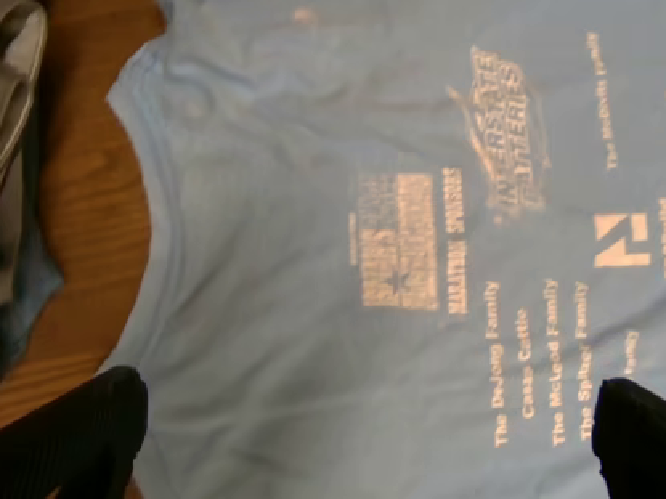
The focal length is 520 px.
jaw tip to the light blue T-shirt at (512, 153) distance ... 289 millimeters
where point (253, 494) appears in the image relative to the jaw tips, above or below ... below
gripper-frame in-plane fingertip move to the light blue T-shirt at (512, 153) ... right: 95 millimeters / down: 49 millimeters
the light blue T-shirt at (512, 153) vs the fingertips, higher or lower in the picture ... higher
